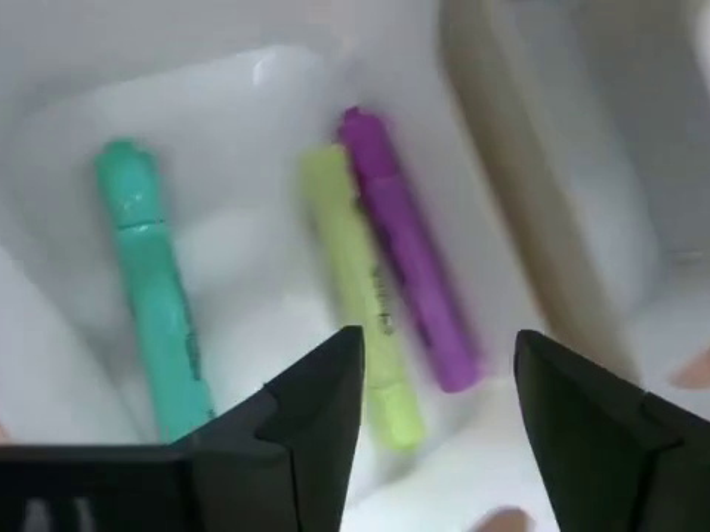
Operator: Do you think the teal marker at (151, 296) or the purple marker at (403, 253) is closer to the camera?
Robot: the teal marker
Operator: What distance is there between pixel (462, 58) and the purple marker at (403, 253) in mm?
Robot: 74 mm
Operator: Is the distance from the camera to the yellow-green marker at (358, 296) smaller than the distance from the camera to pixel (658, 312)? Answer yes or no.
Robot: yes
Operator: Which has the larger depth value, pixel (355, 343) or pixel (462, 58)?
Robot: pixel (462, 58)
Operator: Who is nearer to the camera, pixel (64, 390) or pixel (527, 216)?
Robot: pixel (64, 390)
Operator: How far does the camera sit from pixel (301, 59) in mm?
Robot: 195 mm
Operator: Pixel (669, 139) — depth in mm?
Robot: 229 mm
